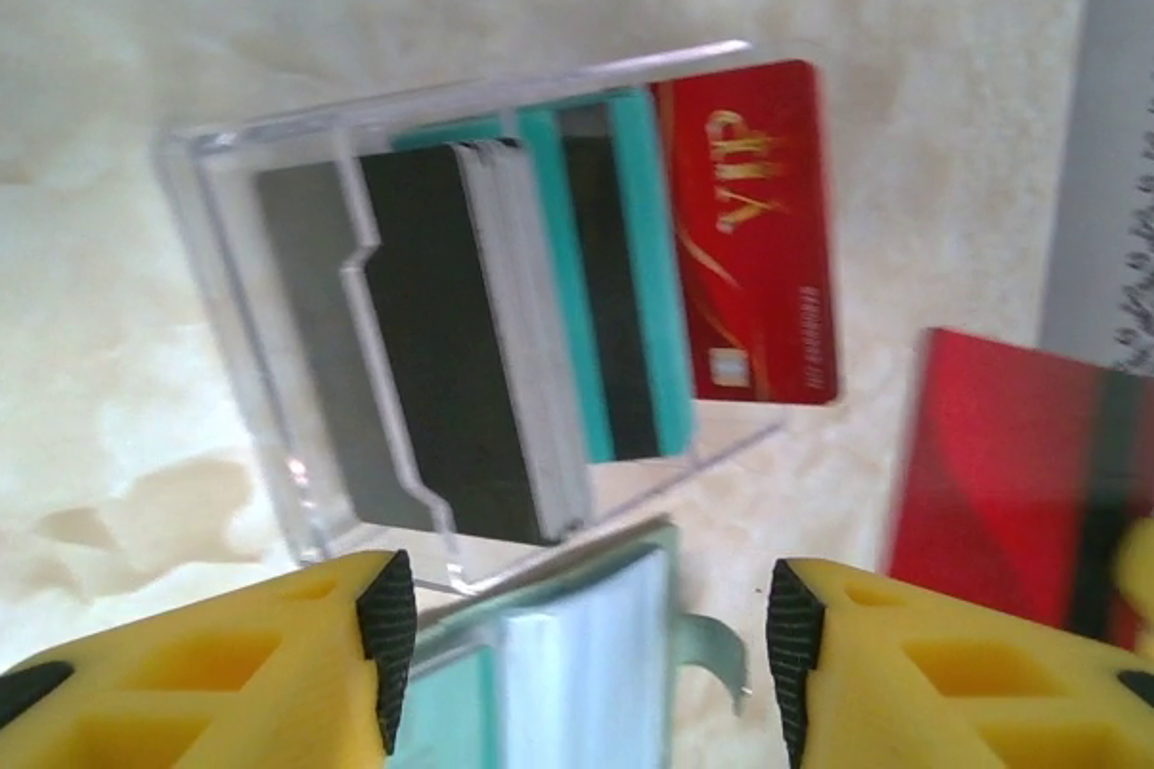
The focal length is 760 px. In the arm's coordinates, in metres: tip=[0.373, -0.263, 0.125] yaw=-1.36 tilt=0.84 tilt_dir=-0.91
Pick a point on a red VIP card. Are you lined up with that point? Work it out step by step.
Red VIP card: at (753, 234)
Spot straight below the gripper: (250, 422)
Offset right in the image ~ 0.095 m
Offset up in the image ~ 0.043 m
Image right, in the arm's axes = (cos(yaw), sin(yaw)) = (cos(-1.36), sin(-1.36)) = (0.209, -0.978)
Image up, in the arm's axes = (-sin(yaw), cos(yaw)) = (0.978, 0.209)
Move = offset right * image right + offset up * image up = 0.095 * (0.209, -0.978) + 0.043 * (0.978, 0.209) = (0.062, -0.084) m
Target = tip + move = (0.373, -0.263) + (0.062, -0.084) = (0.435, -0.347) m
Length of the move = sqrt(0.062**2 + (-0.084)**2) = 0.104 m
Lined up (within 0.02 m)? 0.104 >= 0.02, so no
